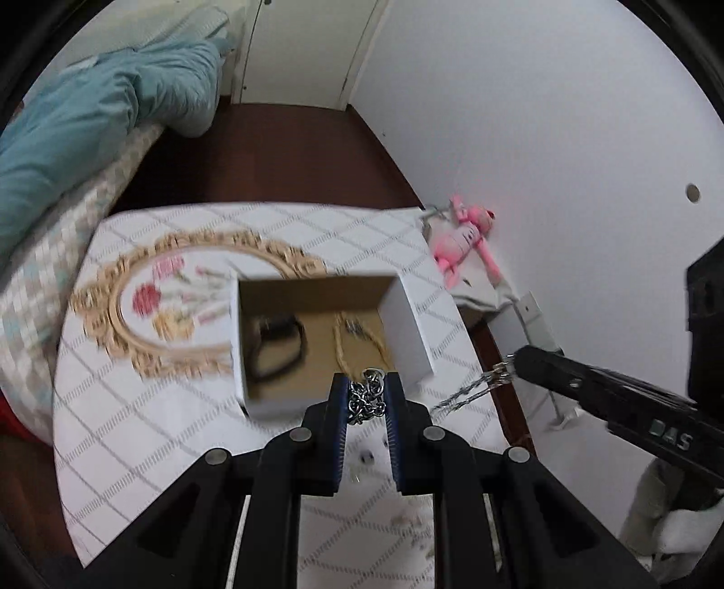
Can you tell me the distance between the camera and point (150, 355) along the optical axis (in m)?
0.23

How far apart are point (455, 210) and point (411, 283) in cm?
60.4

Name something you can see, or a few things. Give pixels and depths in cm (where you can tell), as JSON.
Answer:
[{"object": "chunky silver chain", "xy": [367, 399]}, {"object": "dark band", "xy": [276, 345]}, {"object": "worktop", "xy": [136, 431]}, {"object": "pale gold chain", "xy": [358, 340]}, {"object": "cardboard box", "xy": [410, 317], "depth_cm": 28.3}, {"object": "thin necklace", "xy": [475, 392]}]

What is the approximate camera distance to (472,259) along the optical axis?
864mm

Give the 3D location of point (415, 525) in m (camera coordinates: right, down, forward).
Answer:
(0.054, 0.229, 0.224)

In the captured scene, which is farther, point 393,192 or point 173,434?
point 393,192

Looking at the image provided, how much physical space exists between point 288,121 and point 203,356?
1.81 meters

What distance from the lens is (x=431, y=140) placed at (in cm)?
104.8

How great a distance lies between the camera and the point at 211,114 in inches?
33.98

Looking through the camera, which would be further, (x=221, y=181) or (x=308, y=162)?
(x=308, y=162)

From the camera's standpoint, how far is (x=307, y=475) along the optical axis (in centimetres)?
6.7

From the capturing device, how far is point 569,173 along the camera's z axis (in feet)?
1.75

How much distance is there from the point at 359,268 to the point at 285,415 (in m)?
0.22

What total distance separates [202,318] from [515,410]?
926 mm

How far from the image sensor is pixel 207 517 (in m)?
0.04

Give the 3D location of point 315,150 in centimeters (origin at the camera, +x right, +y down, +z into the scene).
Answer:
(-27.0, -86.9, 134.5)

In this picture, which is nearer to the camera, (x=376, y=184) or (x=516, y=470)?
(x=516, y=470)

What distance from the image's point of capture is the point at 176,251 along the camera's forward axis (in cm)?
30.1
